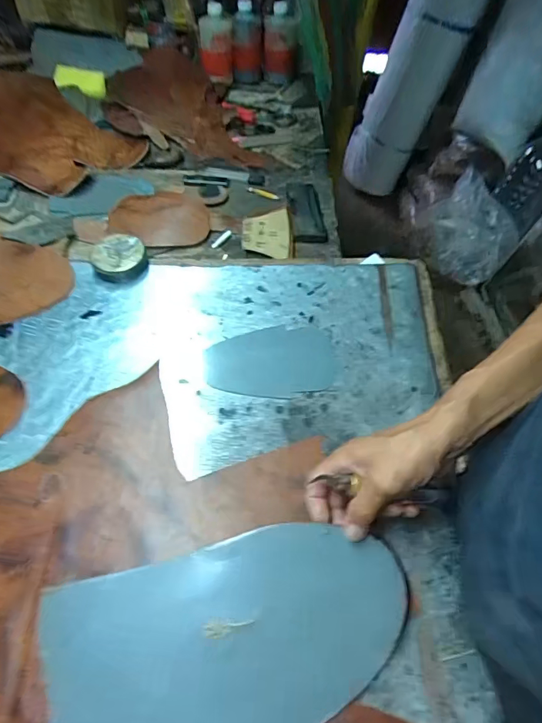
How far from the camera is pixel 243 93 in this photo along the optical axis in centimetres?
100.1

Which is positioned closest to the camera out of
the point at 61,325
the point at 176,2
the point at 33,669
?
the point at 33,669

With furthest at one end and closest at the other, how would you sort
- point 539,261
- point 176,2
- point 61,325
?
point 539,261
point 176,2
point 61,325

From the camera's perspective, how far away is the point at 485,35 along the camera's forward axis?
198.0 cm

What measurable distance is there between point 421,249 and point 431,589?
60.34 inches

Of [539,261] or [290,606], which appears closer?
[290,606]

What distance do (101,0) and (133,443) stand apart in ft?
3.405

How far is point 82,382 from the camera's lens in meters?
0.522

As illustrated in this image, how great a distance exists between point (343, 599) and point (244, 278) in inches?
16.42

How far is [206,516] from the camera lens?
1.422 feet

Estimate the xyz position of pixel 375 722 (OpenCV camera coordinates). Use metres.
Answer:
(0.084, 0.287, 0.347)

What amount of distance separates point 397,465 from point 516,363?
0.133 m

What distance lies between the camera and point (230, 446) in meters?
0.480

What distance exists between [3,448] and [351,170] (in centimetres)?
234.7

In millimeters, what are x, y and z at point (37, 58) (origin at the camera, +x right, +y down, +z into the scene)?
(-527, -684, 983)

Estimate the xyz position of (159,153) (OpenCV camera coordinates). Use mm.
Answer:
(-217, -404, 844)

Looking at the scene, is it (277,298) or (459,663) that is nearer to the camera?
(459,663)

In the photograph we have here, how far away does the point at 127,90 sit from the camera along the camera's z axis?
0.864m

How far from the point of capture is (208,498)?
445 millimetres

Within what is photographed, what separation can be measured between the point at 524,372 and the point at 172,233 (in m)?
0.534

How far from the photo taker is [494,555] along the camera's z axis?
31.9 cm

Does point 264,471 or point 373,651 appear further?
point 264,471

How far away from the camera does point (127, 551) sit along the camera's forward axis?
41.0 cm
